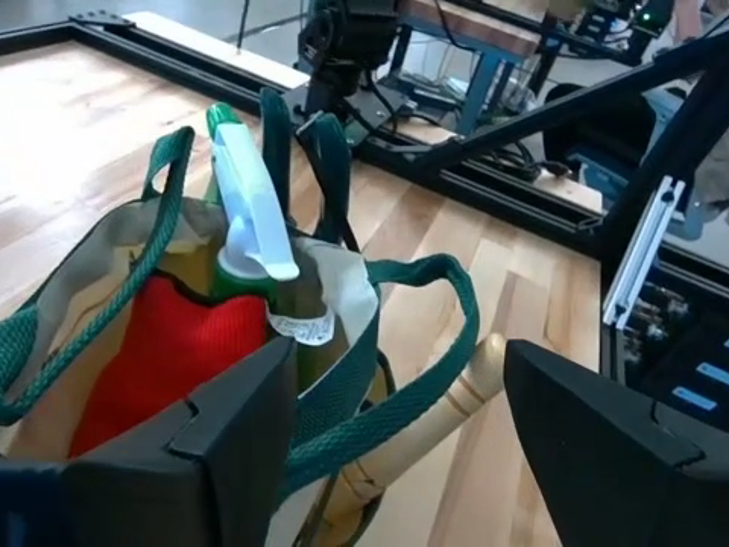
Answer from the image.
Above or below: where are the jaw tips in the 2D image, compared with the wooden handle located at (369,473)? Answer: Above
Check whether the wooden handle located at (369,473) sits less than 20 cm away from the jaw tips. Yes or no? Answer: Yes
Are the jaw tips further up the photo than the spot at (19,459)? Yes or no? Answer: Yes
